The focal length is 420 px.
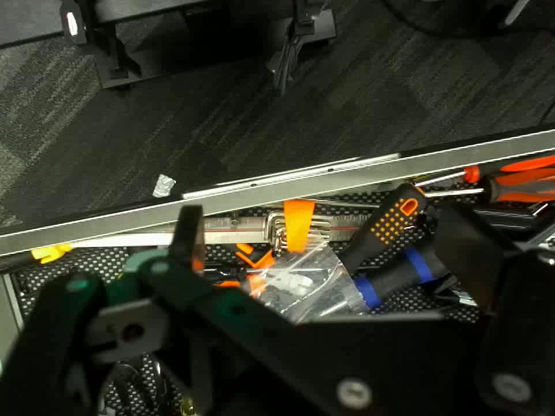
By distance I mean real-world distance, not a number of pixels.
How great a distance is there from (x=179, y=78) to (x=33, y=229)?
0.81 meters

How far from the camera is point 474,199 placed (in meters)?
0.42

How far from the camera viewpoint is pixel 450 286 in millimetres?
451

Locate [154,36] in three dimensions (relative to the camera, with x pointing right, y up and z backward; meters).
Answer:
(-0.303, 0.422, -1.019)

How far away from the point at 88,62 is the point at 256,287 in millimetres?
907

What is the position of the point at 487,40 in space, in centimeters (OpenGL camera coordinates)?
(54.8, 43.9, -112.4)

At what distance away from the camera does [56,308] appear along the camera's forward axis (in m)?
0.10

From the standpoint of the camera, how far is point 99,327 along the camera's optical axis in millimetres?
97

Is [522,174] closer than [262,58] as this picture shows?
Yes

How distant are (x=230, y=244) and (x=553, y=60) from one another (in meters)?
1.15

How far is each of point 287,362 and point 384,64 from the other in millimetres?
1146

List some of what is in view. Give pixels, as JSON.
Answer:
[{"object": "clear plastic bag", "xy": [302, 285]}]

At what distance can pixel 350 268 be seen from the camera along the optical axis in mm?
417

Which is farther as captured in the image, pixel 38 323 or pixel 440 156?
pixel 440 156

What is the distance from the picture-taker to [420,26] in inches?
43.41

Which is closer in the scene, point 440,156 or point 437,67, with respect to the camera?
point 440,156

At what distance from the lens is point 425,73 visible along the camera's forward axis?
1126mm

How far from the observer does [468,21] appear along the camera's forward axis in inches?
43.70
